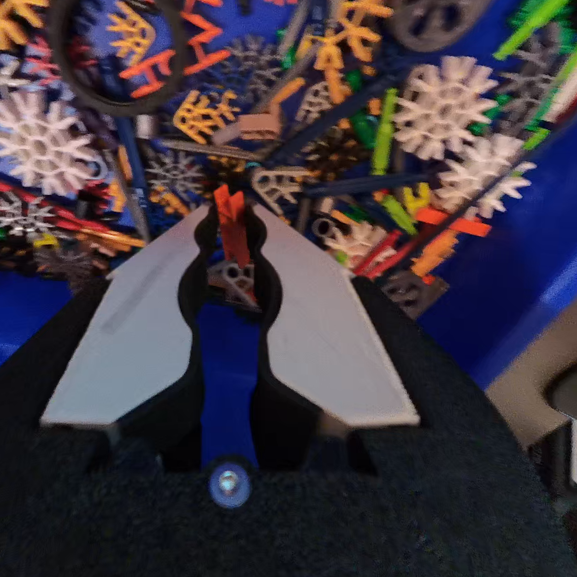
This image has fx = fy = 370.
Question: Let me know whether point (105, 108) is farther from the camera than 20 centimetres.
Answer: nope

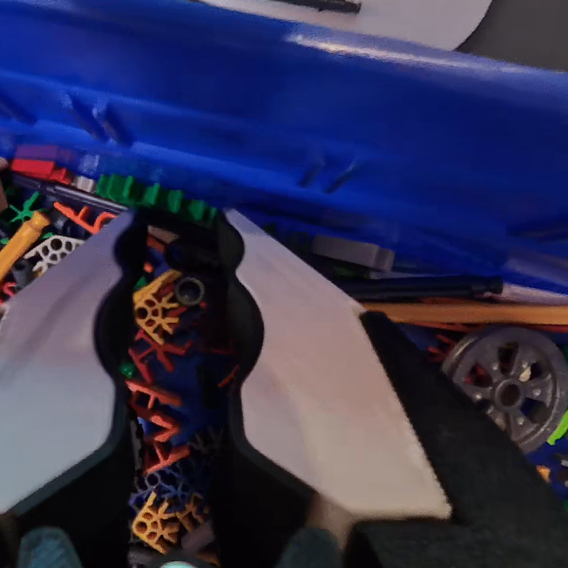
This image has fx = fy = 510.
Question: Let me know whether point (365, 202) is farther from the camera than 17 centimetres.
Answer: nope

